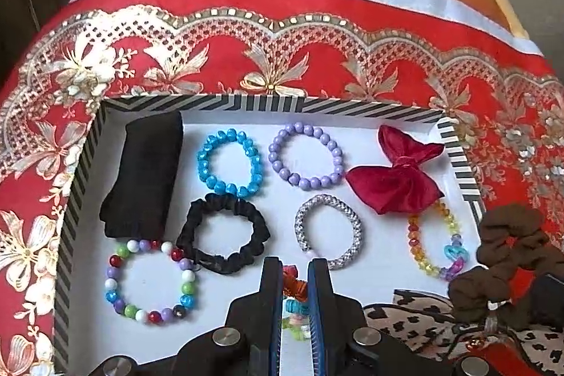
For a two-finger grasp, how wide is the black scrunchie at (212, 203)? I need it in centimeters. About 6.2 cm, judging by the image.
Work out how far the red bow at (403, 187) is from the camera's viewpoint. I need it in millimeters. About 281 mm.
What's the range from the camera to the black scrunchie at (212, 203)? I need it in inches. Around 10.3 in.
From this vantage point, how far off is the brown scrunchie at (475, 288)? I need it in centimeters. It's 15.6 cm away.
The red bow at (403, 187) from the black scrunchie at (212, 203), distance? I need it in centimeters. They're about 15.3 cm apart.
